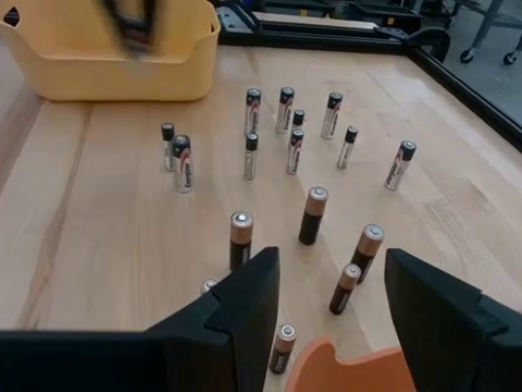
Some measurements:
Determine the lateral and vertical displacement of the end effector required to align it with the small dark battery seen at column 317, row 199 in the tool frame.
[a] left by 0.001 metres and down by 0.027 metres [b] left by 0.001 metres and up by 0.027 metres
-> a
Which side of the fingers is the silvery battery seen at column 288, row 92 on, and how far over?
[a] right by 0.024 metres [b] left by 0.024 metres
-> b
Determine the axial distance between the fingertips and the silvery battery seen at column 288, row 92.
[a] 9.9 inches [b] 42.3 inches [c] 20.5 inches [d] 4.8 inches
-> a
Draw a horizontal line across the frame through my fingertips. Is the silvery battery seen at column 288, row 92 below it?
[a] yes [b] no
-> b
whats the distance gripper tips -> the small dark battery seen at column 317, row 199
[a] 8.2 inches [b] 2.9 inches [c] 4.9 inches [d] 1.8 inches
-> c
